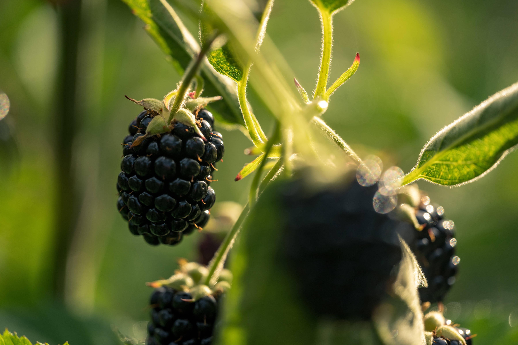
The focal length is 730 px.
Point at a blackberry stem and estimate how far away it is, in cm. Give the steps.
Pixel: (324, 54)
Edge pixels: (322, 98), (327, 11)
Size in the image = √((327 - 322)² + (98 - 11)²) = 87 px
Real size ≈ 1.5 cm
Distance from the camera = focal length · real size / size in the image = 730 · 1.5 / 87 = 12.6 cm
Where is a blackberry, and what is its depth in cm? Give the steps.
Pixel: (340, 248)
Edge pixels: (301, 179), (366, 318)
Size in the image = √((366 - 301)² + (318 - 179)²) = 153 px
Real size ≈ 2.2 cm
Distance from the camera = focal length · real size / size in the image = 730 · 2.2 / 153 = 10.5 cm
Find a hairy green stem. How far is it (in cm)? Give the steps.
Pixel: (190, 75)
Edge pixels: (168, 122), (216, 32)
Size in the image = √((216 - 168)² + (122 - 32)²) = 102 px
Real size ≈ 1.7 cm
Distance from the camera = focal length · real size / size in the image = 730 · 1.7 / 102 = 12.2 cm
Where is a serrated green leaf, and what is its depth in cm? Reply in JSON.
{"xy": [226, 62], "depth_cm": 13.7}
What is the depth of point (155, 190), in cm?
14.2
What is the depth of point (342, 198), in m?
0.105
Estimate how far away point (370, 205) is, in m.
0.105
